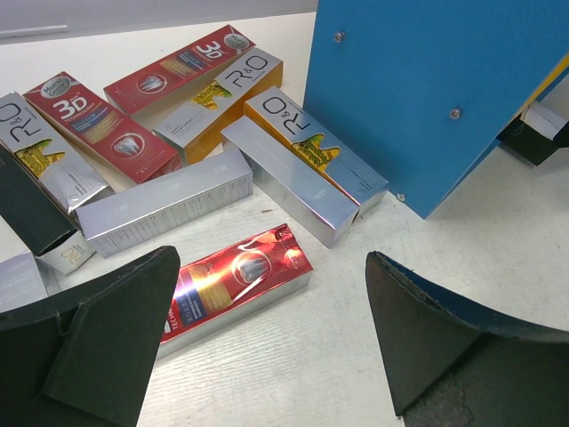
Question: Which direction on screen, down or up, brings the red box located at [100, 129] to the red-and-silver box located at [224, 286]?
Answer: Down.

Question: left or right: which way does the silver toothpaste box located at [135, 215] go to reach the red-and-silver box located at [224, 286]?
Answer: Right.

Question: The gripper's maximum opening is 0.04 m. Is the silver toothpaste box located at [135, 215] narrow enough to go between the fingers? Answer yes or no.
Answer: No.

Question: Which way in the image, up or down, should the robot move the red-and-silver box located at [224, 286] to put it at the silver toothpaste box located at [135, 215]?
Answer: Up.

Question: Relative to the red box located at [100, 129], which way is the red-and-silver box located at [224, 286] in the photo: right or left?
Answer: Right.

